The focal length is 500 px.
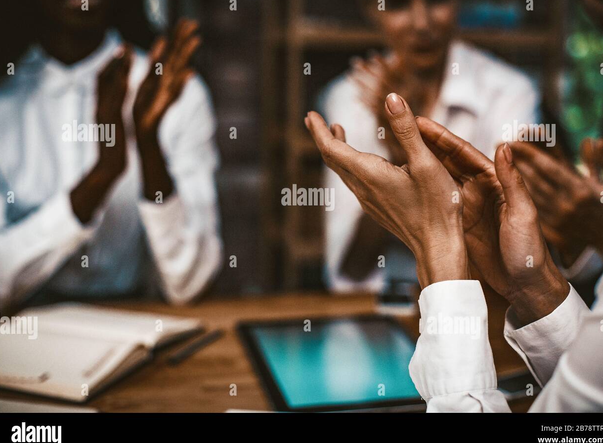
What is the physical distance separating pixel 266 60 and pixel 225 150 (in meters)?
0.43

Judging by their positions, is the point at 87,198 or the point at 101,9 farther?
the point at 101,9

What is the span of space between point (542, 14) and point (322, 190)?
3.66 ft

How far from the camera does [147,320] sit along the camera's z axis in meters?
0.89

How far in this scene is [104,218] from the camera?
141cm

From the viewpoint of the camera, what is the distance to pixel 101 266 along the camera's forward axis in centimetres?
145

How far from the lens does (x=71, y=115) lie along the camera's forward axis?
4.54 feet

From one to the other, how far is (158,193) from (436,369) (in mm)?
839

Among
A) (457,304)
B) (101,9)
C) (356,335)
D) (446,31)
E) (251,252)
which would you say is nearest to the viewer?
(457,304)

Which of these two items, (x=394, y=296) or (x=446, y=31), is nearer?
(x=394, y=296)

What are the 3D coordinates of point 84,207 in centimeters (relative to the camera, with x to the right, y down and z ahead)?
(-45, -3, 105)

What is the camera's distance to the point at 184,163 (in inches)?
57.1

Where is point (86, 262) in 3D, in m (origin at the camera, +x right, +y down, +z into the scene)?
(-0.60, 0.11, 1.41)

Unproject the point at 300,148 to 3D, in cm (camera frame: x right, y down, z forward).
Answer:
(0, -28, 196)

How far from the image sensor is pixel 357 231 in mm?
1505

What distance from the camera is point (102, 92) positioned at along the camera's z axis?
3.33 feet

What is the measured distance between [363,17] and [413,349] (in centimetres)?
149

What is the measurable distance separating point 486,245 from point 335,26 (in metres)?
1.49

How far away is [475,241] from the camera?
0.63m

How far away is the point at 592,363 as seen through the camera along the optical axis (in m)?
0.46

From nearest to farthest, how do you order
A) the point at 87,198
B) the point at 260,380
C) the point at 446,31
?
the point at 260,380 < the point at 87,198 < the point at 446,31

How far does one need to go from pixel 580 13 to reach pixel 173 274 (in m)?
1.45
